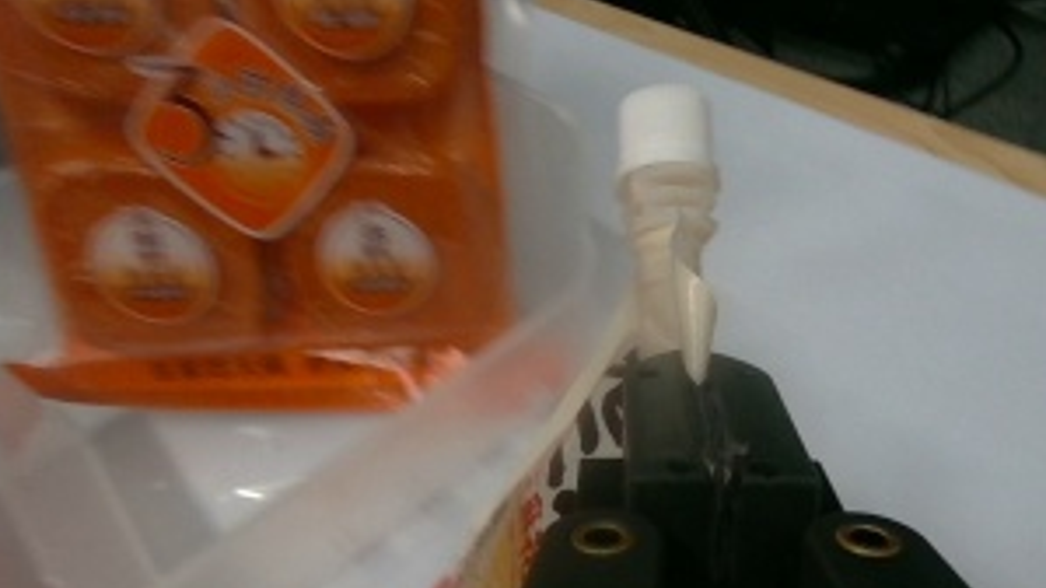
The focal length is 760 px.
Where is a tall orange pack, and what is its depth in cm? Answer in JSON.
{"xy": [246, 103], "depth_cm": 21.8}
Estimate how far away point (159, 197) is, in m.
0.23
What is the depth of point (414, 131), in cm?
23.0
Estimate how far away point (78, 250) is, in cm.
23.2
